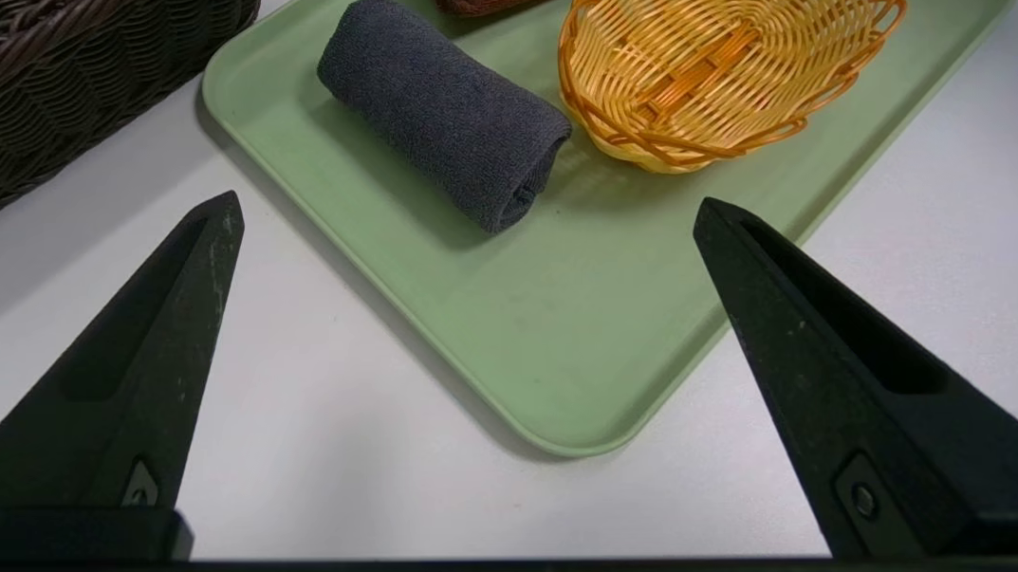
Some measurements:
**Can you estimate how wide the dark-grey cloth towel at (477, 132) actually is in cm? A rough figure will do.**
Around 5 cm, I'd say.

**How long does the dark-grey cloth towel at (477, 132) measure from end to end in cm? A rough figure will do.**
It's 12 cm long.

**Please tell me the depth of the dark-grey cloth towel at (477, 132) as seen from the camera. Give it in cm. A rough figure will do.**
The dark-grey cloth towel at (477, 132) sits about 25 cm away.

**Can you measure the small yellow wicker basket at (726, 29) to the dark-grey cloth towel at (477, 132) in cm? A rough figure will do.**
~16 cm

